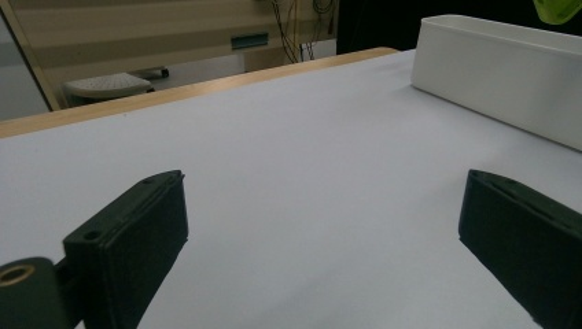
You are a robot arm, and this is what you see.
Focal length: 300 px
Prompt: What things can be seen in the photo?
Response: Gripper jaws, a table, a white bin, part of a green object, a stool, cables

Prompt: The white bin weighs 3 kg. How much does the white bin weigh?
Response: 3 kg

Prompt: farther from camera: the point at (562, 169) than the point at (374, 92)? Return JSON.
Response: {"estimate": false}

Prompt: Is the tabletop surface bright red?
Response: No, the tabletop surface is white or pale grey.

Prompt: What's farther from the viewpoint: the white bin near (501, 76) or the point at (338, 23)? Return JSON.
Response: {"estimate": "point at (338, 23)"}

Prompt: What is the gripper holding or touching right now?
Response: Nothing

